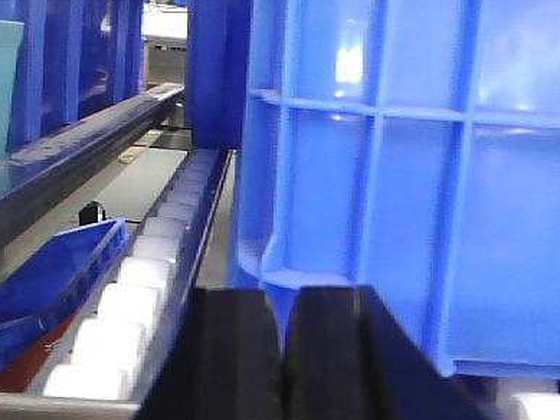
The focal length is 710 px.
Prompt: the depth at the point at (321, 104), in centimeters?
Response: Approximately 21.4 centimeters.

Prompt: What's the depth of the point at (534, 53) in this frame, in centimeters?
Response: Approximately 21.1 centimeters.

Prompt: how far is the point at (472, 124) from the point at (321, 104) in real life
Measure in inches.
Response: Approximately 1.9 inches.

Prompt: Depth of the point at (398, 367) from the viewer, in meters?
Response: Approximately 0.092 meters.

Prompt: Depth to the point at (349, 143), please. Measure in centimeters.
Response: Approximately 22.2 centimeters.

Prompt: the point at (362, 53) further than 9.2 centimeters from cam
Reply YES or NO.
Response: YES.

